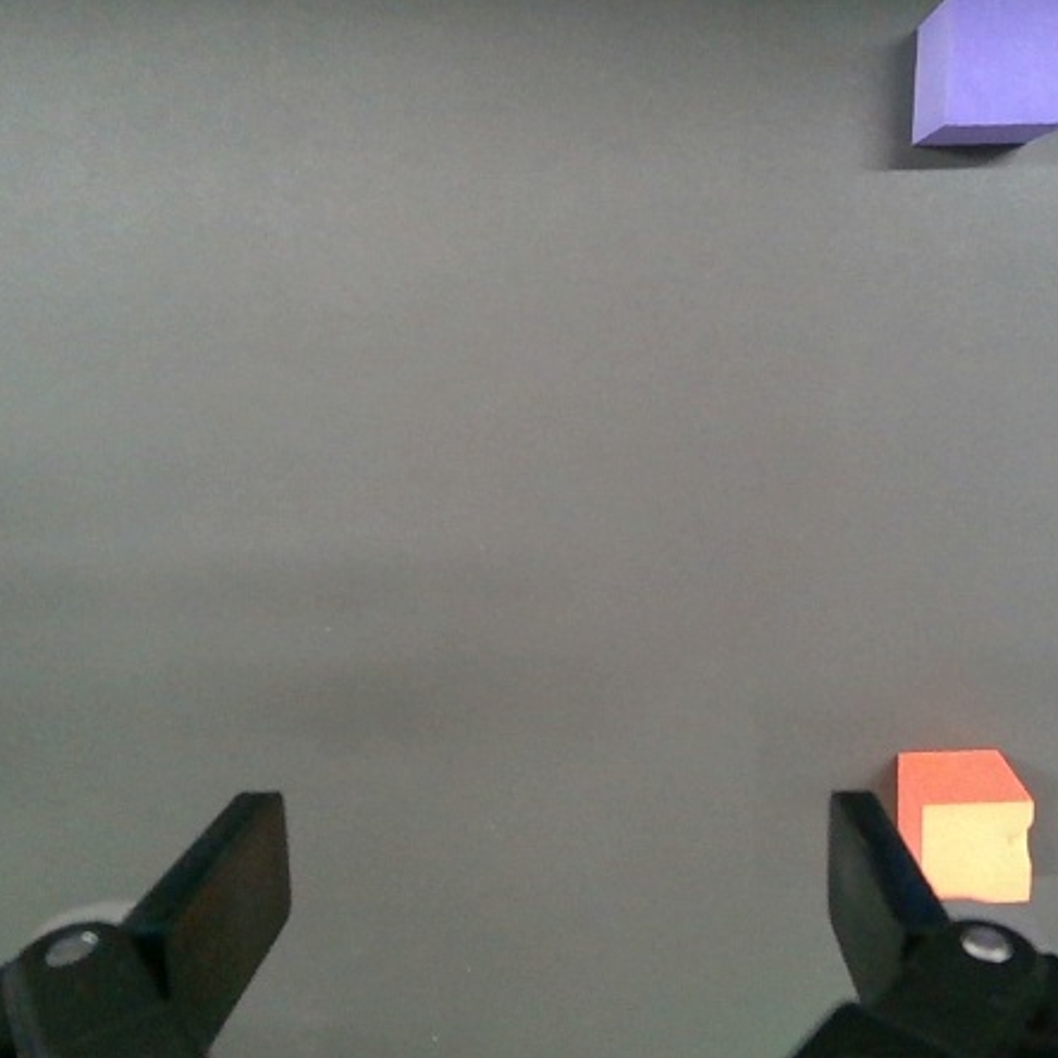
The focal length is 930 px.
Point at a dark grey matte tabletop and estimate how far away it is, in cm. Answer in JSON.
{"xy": [428, 400], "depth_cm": 54.1}
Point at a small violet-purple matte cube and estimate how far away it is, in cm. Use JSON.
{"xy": [999, 63], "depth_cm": 43.0}
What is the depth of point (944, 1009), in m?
0.094
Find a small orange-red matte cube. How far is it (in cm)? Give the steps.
Location: (963, 822)
Edges: (964, 751), (964, 901)
Size in the image = 901 - 751 = 150 px
True size ~ 8.4 cm
Depth = focal length * true size / size in the image = 930 * 8.4 / 150 = 52.1 cm
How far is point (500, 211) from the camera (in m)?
0.516
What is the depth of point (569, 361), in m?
0.531
